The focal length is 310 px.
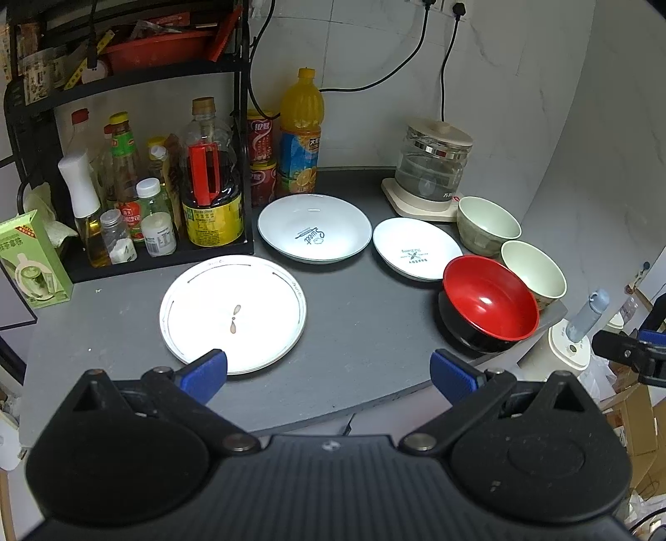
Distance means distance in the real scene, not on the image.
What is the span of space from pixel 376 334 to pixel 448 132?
1.475 feet

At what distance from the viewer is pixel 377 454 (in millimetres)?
56

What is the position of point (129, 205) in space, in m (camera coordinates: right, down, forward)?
(-0.339, -0.119, 0.449)

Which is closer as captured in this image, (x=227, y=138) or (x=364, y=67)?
(x=227, y=138)

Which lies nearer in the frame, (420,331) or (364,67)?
(420,331)

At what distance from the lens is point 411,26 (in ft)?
1.659

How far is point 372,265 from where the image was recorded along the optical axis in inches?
21.66

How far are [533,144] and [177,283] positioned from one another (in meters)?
1.121

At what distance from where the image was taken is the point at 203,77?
467 millimetres

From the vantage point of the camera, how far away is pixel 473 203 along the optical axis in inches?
25.46

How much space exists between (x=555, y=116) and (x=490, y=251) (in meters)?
0.711

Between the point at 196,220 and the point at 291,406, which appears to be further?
the point at 196,220

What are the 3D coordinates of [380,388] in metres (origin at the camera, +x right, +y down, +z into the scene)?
(0.065, 0.144, 0.384)

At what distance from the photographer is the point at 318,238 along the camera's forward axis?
57.7 centimetres

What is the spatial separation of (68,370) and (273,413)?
317 millimetres

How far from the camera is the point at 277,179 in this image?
0.630m

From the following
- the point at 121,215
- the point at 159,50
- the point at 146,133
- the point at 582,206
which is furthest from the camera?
the point at 582,206

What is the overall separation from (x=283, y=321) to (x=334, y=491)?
15.08 inches

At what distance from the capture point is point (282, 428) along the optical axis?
1.097ft

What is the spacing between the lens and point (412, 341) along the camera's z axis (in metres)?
0.443

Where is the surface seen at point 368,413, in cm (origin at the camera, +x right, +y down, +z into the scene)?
(5.4, 19.1, 41.2)

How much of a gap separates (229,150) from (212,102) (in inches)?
3.19

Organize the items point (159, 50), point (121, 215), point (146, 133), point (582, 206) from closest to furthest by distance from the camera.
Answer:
point (159, 50), point (121, 215), point (146, 133), point (582, 206)
